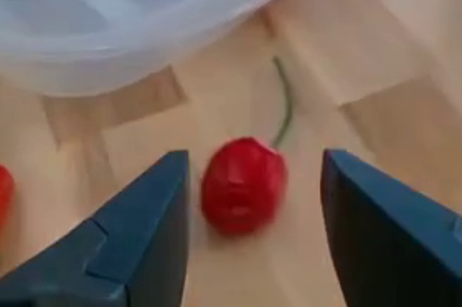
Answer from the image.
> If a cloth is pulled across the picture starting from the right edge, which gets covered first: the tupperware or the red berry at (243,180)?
the red berry
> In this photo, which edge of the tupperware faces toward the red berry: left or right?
right
